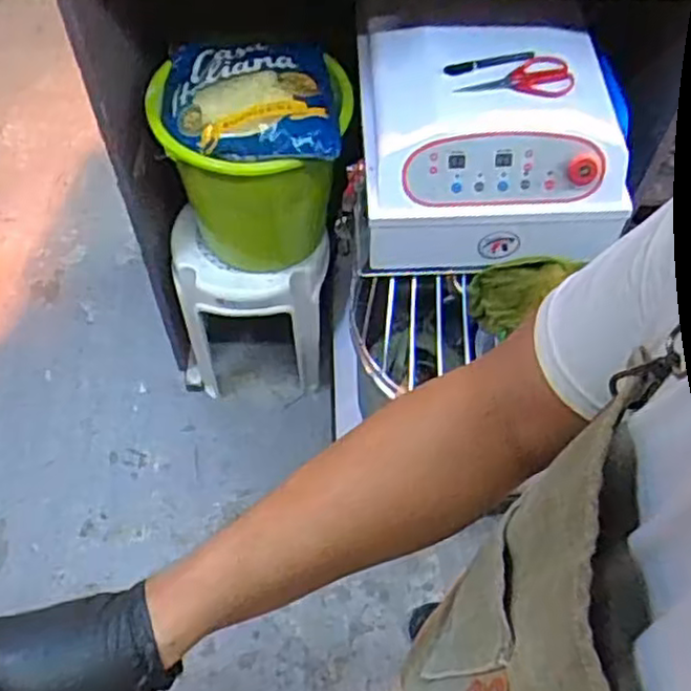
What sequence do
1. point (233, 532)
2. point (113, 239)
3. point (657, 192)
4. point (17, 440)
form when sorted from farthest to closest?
1. point (113, 239)
2. point (17, 440)
3. point (657, 192)
4. point (233, 532)

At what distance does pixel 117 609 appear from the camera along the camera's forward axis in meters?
0.413

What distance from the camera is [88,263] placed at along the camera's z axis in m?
1.994

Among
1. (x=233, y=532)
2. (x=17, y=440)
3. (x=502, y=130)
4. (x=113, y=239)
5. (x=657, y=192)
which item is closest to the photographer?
(x=233, y=532)

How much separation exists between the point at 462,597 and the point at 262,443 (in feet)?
4.245

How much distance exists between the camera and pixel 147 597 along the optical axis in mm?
419

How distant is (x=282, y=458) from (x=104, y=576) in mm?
453

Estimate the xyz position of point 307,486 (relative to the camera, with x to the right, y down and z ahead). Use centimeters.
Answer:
(-2.3, 8.5, 45.0)

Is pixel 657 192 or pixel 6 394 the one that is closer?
pixel 657 192

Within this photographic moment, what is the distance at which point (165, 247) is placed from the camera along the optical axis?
4.735 ft

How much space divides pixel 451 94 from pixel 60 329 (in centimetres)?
124.9

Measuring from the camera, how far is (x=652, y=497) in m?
0.307

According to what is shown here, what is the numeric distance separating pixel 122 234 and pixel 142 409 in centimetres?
55.7

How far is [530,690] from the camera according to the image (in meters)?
0.346

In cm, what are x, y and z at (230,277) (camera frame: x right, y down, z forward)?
(-22.4, -13.2, 144.8)

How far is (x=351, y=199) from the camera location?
1.164m

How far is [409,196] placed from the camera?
3.362 ft

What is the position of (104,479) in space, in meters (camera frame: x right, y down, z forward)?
(-0.538, 0.299, 1.666)

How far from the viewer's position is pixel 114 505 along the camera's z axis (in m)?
1.639

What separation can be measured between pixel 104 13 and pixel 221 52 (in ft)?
0.629

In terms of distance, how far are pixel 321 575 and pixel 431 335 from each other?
912 millimetres

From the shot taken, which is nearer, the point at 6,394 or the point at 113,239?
the point at 6,394
